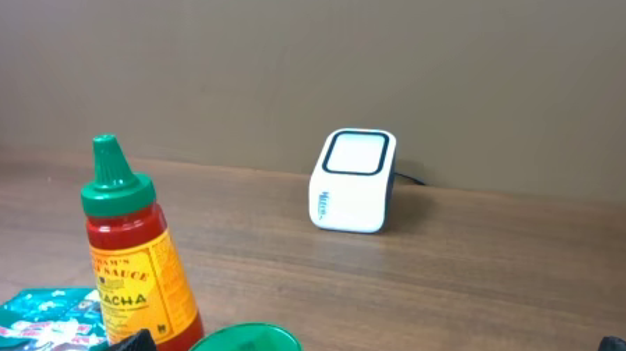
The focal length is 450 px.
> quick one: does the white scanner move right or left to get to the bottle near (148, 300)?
left
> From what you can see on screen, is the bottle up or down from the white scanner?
down
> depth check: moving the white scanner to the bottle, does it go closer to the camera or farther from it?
closer
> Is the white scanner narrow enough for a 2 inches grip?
no
